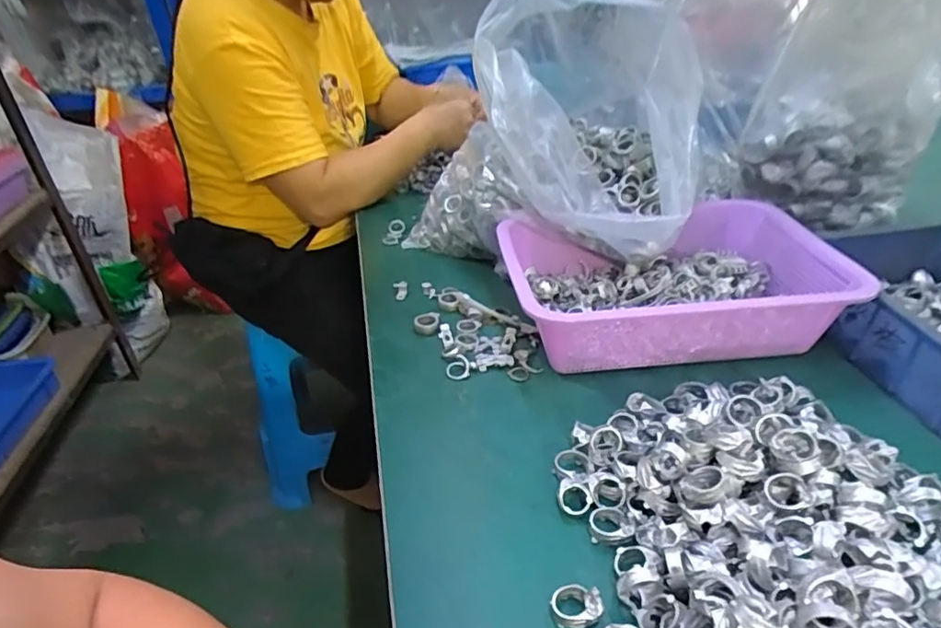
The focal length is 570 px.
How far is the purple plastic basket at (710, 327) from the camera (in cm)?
57.5
